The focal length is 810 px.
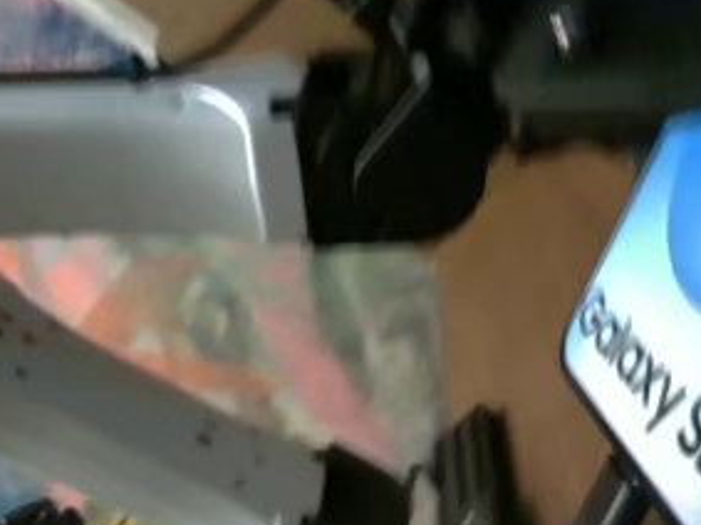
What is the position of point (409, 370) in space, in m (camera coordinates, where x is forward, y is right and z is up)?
(1.042, 0.080, -0.139)

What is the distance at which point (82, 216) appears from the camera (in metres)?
0.30

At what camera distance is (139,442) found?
14.65 inches

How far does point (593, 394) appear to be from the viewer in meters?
0.14

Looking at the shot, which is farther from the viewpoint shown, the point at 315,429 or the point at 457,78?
the point at 315,429

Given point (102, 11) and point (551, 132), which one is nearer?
point (551, 132)

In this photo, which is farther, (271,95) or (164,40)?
(164,40)

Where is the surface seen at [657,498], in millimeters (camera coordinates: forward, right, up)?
(114, 45, -35)

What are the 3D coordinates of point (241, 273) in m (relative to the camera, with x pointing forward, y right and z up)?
(1.002, -0.128, -0.013)

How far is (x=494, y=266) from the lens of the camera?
2.656 feet

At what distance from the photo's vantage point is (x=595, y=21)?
0.15 m

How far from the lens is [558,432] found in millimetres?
557

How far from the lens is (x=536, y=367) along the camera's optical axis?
2.069 feet

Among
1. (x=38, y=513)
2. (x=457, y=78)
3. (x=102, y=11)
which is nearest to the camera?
(x=38, y=513)

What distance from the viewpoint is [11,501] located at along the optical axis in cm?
118.8

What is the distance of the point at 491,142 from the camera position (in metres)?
0.27

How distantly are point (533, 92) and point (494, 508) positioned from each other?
1.377 feet

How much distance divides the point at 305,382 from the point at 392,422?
0.13 meters

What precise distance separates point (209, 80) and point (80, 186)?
59mm

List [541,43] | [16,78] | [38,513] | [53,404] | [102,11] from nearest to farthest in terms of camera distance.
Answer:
[38,513], [541,43], [16,78], [53,404], [102,11]

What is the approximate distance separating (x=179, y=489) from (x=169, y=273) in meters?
0.65

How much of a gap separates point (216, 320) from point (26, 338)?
665mm

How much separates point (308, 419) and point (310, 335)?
126mm
